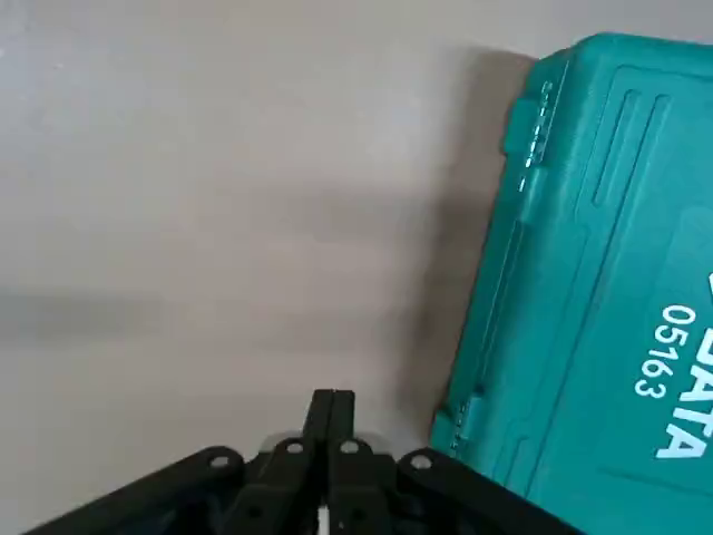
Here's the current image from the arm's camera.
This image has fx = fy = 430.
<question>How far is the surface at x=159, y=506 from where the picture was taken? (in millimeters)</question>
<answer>The depth is 88mm.</answer>
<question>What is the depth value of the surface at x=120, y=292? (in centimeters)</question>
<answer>I'd say 26.6cm.</answer>
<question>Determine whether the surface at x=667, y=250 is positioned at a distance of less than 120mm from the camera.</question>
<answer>no</answer>
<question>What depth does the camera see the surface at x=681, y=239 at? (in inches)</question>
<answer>Somewhere near 9.9in.</answer>
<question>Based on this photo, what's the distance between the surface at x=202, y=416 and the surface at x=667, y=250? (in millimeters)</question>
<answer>Just about 320mm.</answer>
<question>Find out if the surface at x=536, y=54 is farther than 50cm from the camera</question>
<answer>no</answer>
